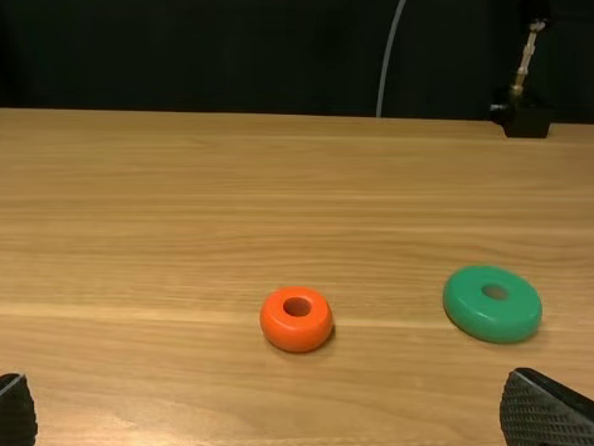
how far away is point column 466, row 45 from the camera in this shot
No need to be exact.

26 inches

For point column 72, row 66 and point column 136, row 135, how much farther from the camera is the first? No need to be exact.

5 inches

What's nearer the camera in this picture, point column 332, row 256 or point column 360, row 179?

Point column 332, row 256

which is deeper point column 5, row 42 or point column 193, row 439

Point column 5, row 42

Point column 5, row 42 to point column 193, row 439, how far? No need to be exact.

25 inches

